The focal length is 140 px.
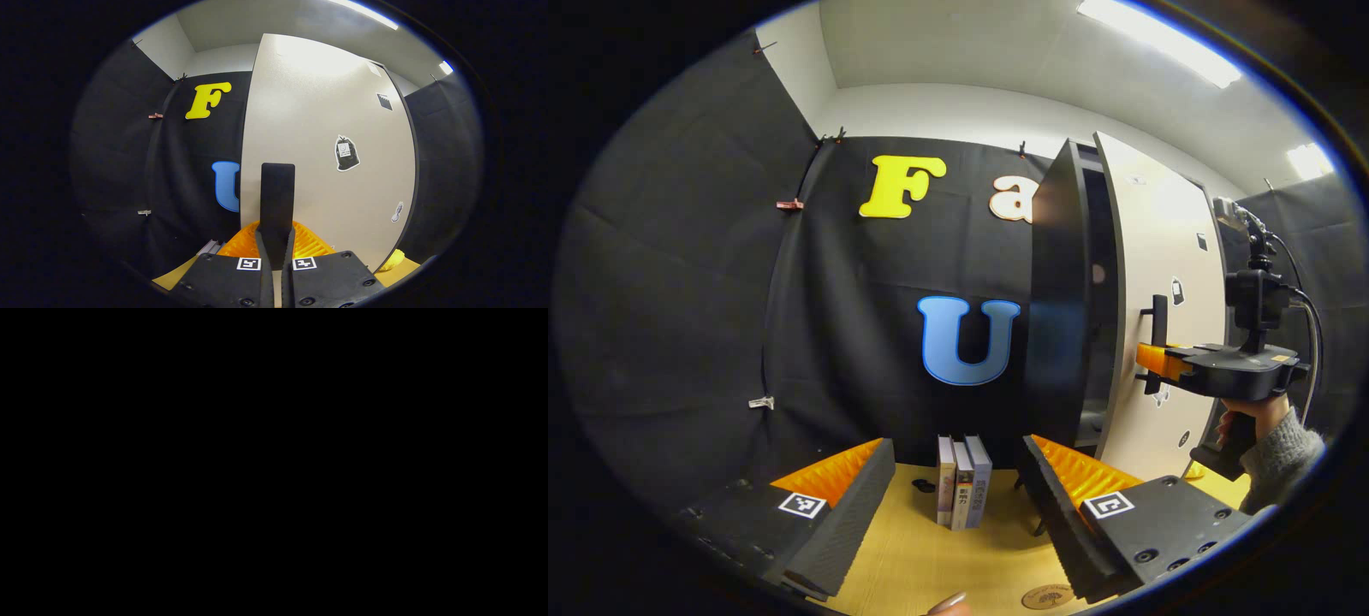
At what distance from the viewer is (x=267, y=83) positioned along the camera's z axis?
230mm

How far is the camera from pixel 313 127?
20.4 cm

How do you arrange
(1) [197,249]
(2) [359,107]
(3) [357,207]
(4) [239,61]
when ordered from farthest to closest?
(4) [239,61] > (1) [197,249] > (2) [359,107] > (3) [357,207]

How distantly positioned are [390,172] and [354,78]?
0.240m

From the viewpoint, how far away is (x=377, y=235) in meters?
0.156

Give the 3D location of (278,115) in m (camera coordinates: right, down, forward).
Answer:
(0.007, -0.069, 0.211)

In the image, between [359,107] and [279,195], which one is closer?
[279,195]

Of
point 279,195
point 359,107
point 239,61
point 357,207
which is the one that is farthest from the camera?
point 239,61

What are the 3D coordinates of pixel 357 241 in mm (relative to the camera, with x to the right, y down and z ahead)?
(140, 163, 158)

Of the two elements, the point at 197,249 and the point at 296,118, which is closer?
the point at 296,118

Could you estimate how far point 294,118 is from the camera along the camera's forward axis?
20.9 cm

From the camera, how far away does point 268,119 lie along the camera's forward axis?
21.0 centimetres

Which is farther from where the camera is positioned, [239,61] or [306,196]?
[239,61]

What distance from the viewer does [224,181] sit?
678 mm

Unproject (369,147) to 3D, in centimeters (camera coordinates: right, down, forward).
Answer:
(15.9, -1.3, 19.5)

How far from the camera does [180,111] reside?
29.14 inches

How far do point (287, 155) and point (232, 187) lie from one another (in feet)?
1.908

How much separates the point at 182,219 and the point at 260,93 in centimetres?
84.4

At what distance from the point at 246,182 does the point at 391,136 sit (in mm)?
280

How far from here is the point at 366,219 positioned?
6.59 inches

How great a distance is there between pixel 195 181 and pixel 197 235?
37.5 cm

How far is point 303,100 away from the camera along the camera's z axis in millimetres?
217

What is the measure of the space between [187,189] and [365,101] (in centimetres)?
85.7
